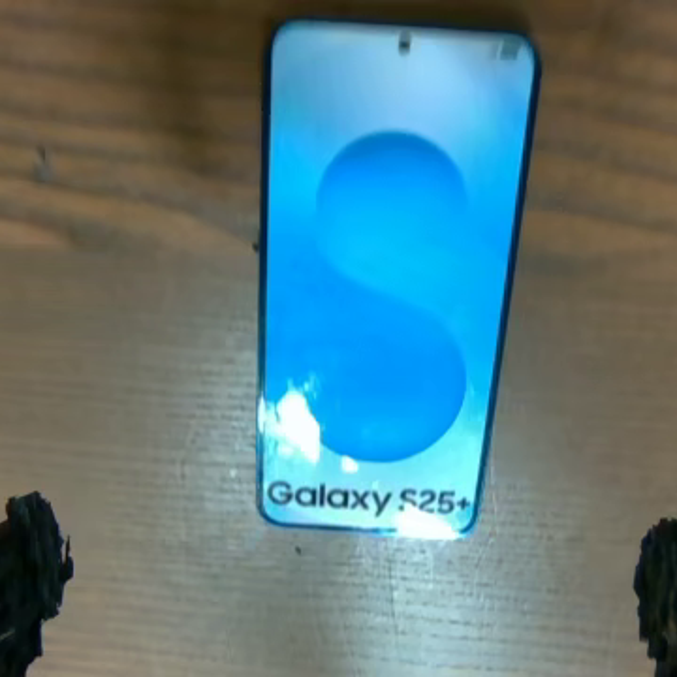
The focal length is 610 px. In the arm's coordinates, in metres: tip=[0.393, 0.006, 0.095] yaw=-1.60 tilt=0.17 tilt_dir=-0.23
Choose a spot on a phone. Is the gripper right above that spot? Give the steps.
Phone: at (397, 121)
Spot straight below the gripper: (337, 359)
Error right in the image ≈ 0.017 m
Error up in the image ≈ 0.070 m
Image right, in the arm's axes = (cos(yaw), sin(yaw)) = (cos(-1.60), sin(-1.60)) = (-0.029, -1.000)
Image up, in the arm's axes = (-sin(yaw), cos(yaw)) = (1.000, -0.029)
Move = error right × image right + error up × image up = 0.017 × (-0.029, -1.000) + 0.070 × (1.000, -0.029) = (0.070, -0.019) m
New position = tip + move = (0.393, 0.006) + (0.070, -0.019) = (0.463, -0.013) m
Length of the move = √(0.070² + (-0.019)²) = 0.073 m
Lined up (within 0.02 m)? 0.073 ≥ 0.02, so no
